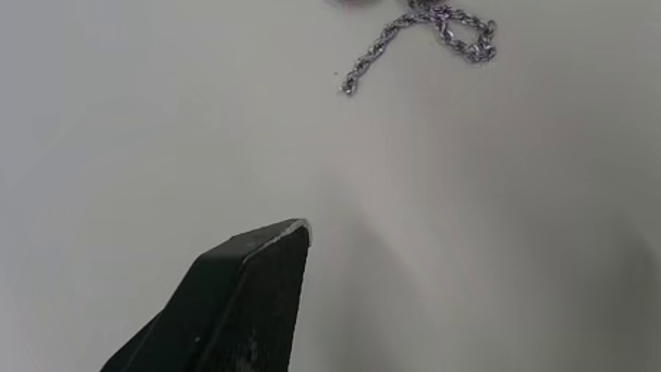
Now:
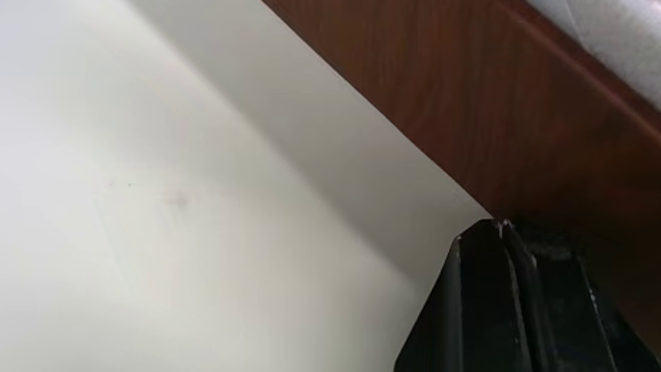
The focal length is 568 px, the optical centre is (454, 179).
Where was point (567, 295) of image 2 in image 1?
on the gripper
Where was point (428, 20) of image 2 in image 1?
out of view
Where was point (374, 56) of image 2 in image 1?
out of view
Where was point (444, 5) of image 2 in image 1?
out of view
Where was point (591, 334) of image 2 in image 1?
on the gripper
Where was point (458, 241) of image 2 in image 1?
on the gripper
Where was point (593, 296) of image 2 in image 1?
on the gripper
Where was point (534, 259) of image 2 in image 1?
on the gripper
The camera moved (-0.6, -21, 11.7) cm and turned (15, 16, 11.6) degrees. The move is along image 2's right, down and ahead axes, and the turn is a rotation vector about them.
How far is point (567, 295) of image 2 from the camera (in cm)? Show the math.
In image 1: it moves with the camera, so can't triangulate
Depth by eye ≈ 6.8 cm
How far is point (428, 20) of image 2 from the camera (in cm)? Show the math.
In image 1: out of view, so can't triangulate
Depth by eye ≈ 7.7 cm
